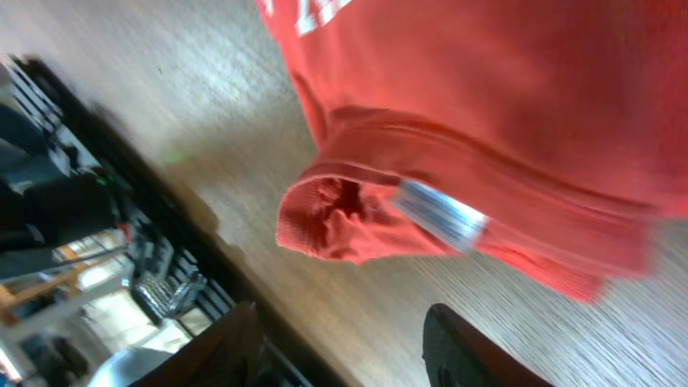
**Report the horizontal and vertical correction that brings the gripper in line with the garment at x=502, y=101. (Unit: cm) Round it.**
6 centimeters to the right and 5 centimeters up, roughly.

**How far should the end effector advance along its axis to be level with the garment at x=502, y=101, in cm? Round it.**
6 centimeters or so.

